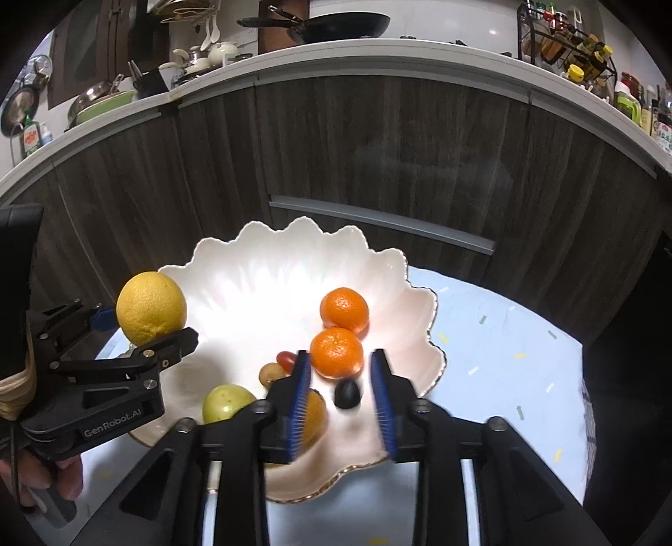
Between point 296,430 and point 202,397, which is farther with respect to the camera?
point 202,397

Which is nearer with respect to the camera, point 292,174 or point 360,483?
point 360,483

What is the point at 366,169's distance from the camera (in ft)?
1.658

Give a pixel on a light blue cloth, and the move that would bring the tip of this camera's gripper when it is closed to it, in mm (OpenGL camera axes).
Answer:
[504, 357], offset (172, -35, -96)

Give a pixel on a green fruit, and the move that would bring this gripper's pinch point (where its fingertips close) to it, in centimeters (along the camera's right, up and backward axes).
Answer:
[227, 403], offset (-7.9, -4.2, -2.5)

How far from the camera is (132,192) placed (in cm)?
55.9

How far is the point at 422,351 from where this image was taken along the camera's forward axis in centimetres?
18.2

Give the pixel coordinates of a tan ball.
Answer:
(269, 374)

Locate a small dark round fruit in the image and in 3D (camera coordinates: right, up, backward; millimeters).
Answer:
(347, 394), at (6, -80, -188)

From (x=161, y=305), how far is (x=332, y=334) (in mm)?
132

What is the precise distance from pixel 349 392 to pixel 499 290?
0.523m

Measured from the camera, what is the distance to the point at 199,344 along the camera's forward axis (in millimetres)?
239

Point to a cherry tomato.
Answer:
(287, 358)

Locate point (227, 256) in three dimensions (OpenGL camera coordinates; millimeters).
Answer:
(-131, 39, -281)

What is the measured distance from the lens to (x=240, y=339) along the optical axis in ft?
0.817

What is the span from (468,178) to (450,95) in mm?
167

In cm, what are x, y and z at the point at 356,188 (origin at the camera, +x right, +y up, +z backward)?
(3.7, 22.6, -54.7)

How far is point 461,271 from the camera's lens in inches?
21.96

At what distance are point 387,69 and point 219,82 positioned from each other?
428 millimetres

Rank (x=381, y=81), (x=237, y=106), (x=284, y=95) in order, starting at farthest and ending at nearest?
(x=237, y=106) > (x=284, y=95) > (x=381, y=81)

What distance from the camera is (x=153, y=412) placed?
0.294ft

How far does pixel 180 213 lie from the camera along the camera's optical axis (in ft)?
2.547
